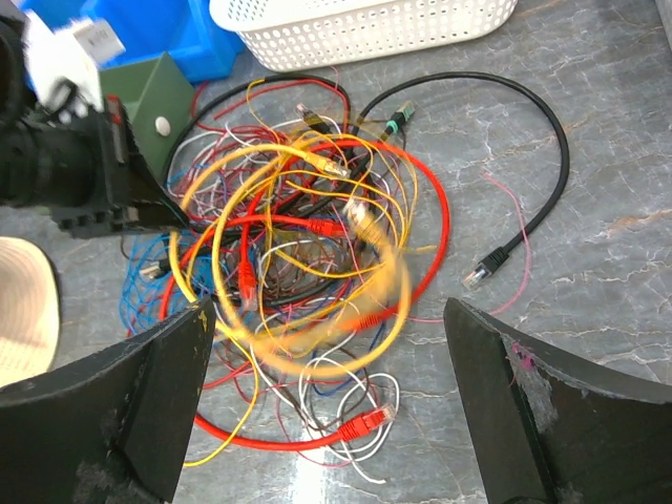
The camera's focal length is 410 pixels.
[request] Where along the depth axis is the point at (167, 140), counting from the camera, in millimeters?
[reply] 484
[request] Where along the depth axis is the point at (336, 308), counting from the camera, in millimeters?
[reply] 345
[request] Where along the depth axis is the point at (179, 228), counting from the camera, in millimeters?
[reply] 373
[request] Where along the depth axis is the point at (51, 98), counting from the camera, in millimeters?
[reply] 303
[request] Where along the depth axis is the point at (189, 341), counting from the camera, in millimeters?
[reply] 124
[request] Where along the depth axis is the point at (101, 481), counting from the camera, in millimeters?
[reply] 77
